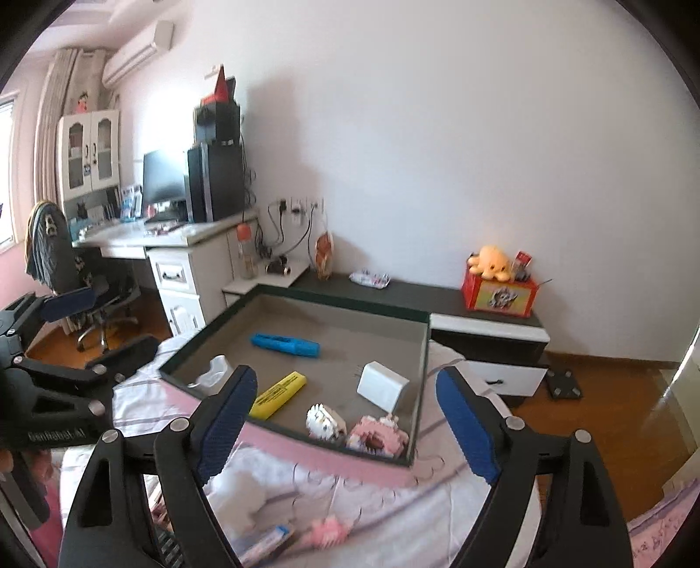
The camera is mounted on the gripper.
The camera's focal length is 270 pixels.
> Need to know how much deeper the point at 243,193 is than the point at 152,343. In centimetres, please.
Around 112 cm.
> Find the depth of the point at 463,237. In centimetres, please.
Around 117 cm.
> The point at 295,522: more than 7.8 cm from the lens or not? (yes/no)
Yes.
> I need to know which of the point at 479,261 and the point at 310,428 is farther from the camera.
The point at 479,261.
> What's the distance to the point at 372,297 from the camera position in centimetres?
Around 118 cm.
